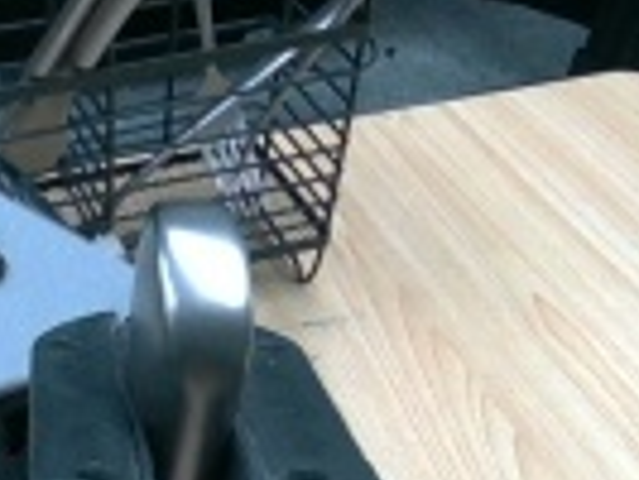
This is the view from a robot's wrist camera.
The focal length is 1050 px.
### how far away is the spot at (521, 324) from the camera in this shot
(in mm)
490

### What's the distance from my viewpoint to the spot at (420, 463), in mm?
415

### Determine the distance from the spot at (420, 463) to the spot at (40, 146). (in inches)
7.4

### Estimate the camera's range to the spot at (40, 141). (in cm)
37.8

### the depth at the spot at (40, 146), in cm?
38.1

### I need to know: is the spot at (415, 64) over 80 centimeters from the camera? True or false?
True

